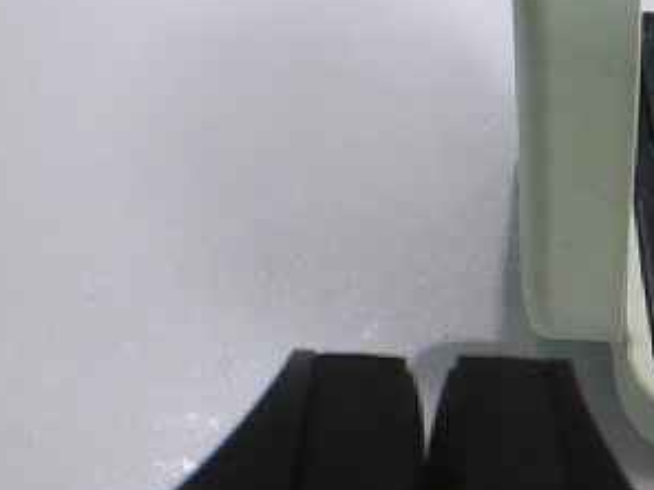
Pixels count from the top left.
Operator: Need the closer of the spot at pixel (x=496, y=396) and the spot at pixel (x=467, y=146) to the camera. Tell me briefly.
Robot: Should be the spot at pixel (x=496, y=396).
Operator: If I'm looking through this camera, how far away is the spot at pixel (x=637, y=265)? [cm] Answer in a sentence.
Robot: I'd say 41.5 cm.
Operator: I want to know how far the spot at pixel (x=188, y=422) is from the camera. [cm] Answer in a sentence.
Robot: The spot at pixel (x=188, y=422) sits about 43.7 cm away.
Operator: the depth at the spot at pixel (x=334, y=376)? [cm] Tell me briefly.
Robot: Somewhere near 11.2 cm.
